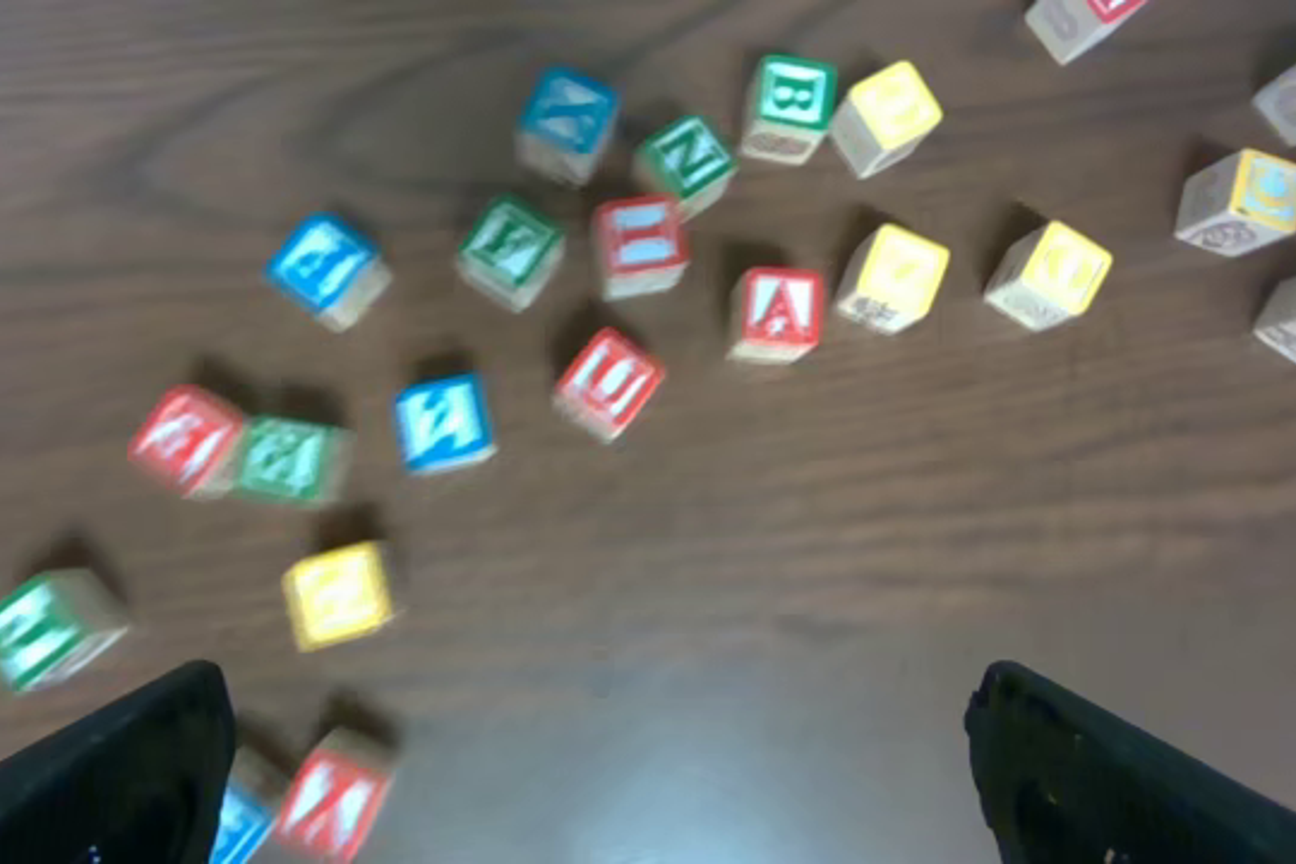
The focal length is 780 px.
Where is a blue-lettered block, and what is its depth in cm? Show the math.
Pixel: (447, 418)
Opposite edges: (432, 380), (453, 469)
Span in the image = sqrt((453 - 432)^2 + (469 - 380)^2) = 91 px
Physical span ≈ 3.4 cm
Distance from the camera = focal length * physical span / span in the image = 780 * 3.4 / 91 = 29.1 cm
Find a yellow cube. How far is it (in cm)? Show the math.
Pixel: (894, 270)
Opposite edges: (869, 326), (915, 234)
Span in the image = sqrt((915 - 869)^2 + (326 - 234)^2) = 103 px
Physical span ≈ 4.1 cm
Distance from the camera = focal length * physical span / span in the image = 780 * 4.1 / 103 = 31.0 cm
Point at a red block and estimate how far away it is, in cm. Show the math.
Pixel: (610, 380)
Opposite edges: (575, 361), (640, 410)
Span in the image = sqrt((640 - 575)^2 + (410 - 361)^2) = 81 px
Physical span ≈ 3.1 cm
Distance from the camera = focal length * physical span / span in the image = 780 * 3.1 / 81 = 29.9 cm
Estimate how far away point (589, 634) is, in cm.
31.6
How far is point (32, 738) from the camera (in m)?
0.302
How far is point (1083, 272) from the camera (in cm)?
31.2
